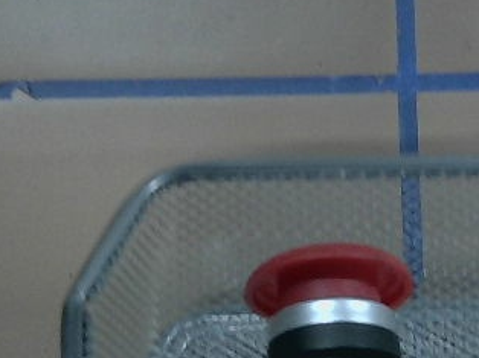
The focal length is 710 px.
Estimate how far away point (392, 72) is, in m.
0.37
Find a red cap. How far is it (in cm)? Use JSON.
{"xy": [324, 270], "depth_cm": 17.1}
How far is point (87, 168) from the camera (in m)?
0.36
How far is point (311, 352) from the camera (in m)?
0.16
